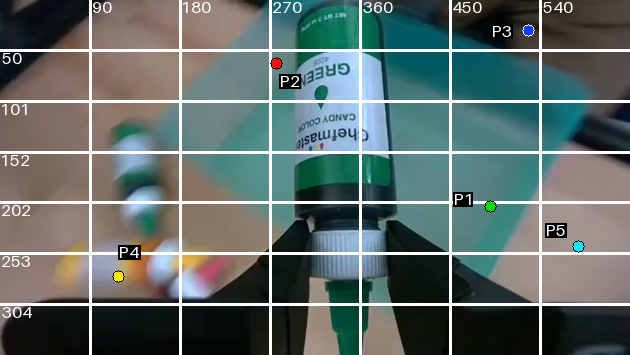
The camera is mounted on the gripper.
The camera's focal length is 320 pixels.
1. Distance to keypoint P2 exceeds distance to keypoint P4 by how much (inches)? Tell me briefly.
Close to 3.8 inches.
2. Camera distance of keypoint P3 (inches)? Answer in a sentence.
That's 12.0 inches.
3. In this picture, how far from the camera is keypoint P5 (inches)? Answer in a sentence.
That's 8.9 inches.
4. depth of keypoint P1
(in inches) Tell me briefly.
About 9.8 inches from the camera.
